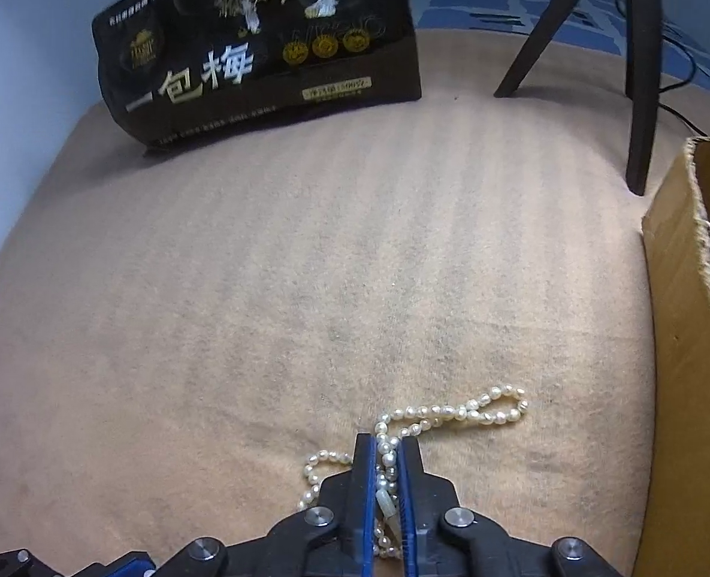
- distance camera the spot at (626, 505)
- Around 0.087 m.
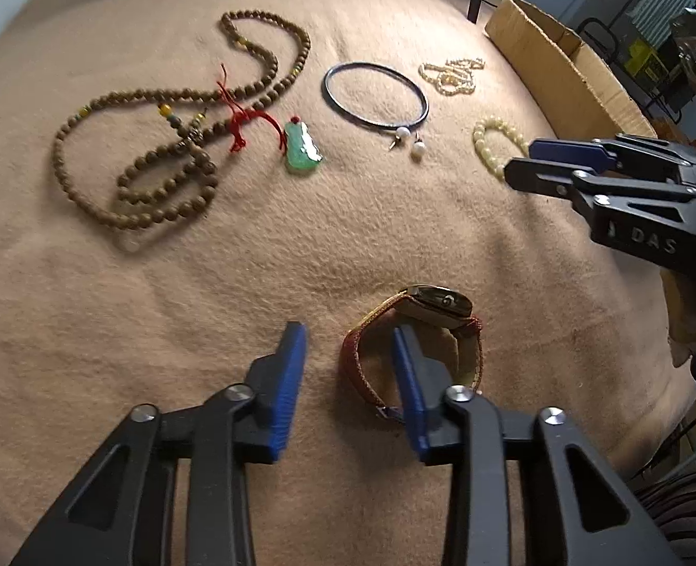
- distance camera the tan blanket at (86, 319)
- Around 0.104 m.
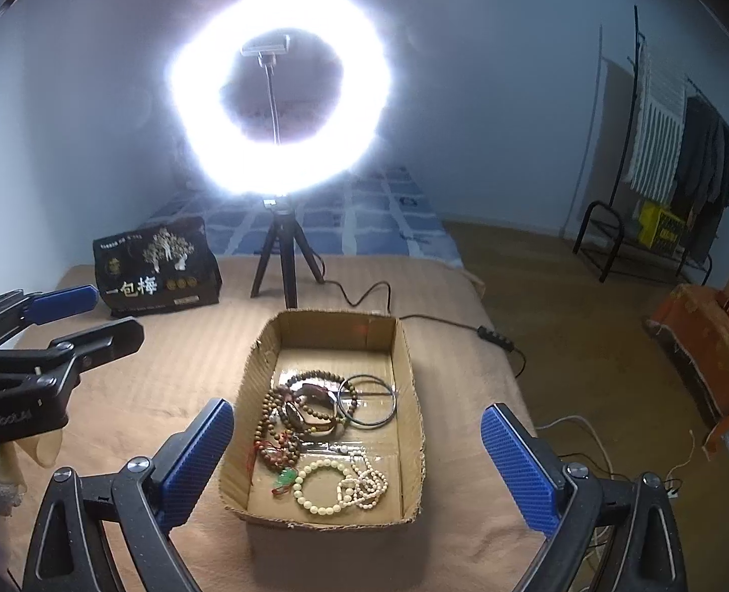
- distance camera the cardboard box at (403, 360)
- Around 0.358 m.
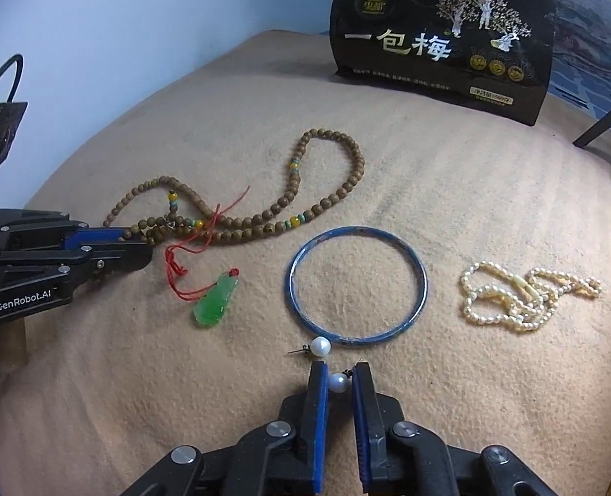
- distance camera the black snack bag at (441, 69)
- Around 0.253 m.
